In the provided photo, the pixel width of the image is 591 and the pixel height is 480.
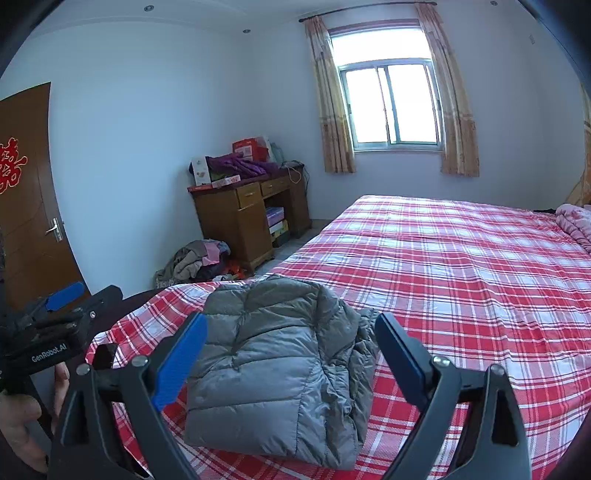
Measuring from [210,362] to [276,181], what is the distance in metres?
1.948

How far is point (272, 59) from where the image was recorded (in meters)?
2.013

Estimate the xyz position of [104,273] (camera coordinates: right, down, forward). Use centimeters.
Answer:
(-136.0, 15.2, 126.6)

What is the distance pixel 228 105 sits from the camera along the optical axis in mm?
2066

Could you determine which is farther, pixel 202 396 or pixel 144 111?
pixel 144 111

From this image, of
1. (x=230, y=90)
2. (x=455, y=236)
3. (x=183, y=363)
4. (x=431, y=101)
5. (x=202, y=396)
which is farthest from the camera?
(x=230, y=90)

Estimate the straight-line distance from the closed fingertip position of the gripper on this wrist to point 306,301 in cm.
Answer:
25.9

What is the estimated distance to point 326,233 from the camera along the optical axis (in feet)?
3.114

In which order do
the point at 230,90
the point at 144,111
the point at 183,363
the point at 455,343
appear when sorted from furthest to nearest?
the point at 230,90, the point at 144,111, the point at 455,343, the point at 183,363

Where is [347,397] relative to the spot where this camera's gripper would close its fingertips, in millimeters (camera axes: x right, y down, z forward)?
(64, 124, 78)

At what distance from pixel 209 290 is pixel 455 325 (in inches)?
25.96

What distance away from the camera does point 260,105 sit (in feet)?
7.872

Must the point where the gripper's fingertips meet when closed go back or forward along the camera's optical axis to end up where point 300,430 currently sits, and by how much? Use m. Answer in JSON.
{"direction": "forward", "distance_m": 0.048}

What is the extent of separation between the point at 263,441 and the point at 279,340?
0.155m

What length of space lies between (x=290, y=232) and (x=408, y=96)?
6.487 feet

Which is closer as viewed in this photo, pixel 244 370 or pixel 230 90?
pixel 244 370

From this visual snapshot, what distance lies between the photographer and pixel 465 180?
1608mm

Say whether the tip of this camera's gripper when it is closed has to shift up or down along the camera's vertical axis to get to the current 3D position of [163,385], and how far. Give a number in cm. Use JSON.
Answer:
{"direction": "down", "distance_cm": 1.8}

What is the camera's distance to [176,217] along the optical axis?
5.881 feet

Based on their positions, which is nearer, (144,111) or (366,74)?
(144,111)

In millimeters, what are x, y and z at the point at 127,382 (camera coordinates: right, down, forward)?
(-63, 51, 61)

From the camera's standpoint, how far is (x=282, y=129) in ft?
7.878

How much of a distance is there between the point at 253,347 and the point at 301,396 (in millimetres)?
114

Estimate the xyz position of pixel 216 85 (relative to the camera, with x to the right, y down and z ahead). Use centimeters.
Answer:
(-77.7, -180.7, 187.0)

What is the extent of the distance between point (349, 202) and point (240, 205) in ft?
4.142

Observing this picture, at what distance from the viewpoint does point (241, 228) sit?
1.757 m

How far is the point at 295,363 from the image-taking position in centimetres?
26.3
